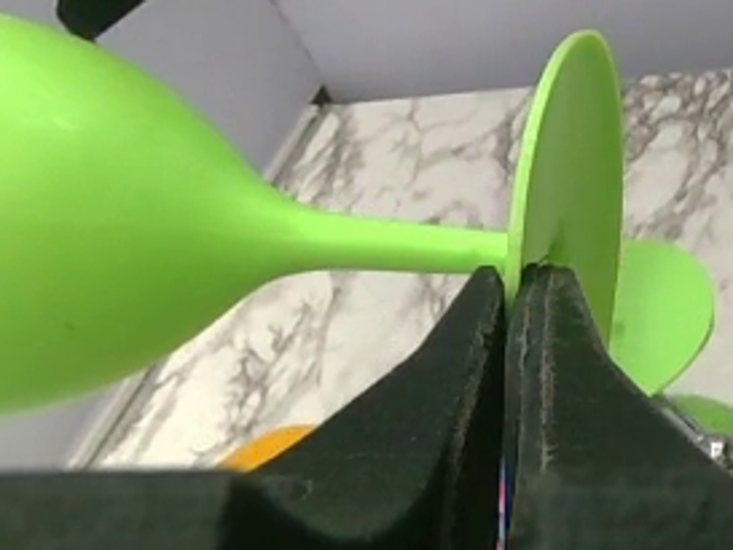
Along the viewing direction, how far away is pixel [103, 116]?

Roughly 7.3 inches

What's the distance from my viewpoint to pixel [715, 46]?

Roughly 35.1 inches

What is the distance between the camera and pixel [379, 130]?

Roughly 39.8 inches

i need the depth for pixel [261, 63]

Roughly 41.6 inches

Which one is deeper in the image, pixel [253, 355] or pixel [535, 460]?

Pixel [253, 355]

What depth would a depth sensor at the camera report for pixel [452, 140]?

Roughly 37.2 inches

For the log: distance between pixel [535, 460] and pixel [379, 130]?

Roughly 37.1 inches

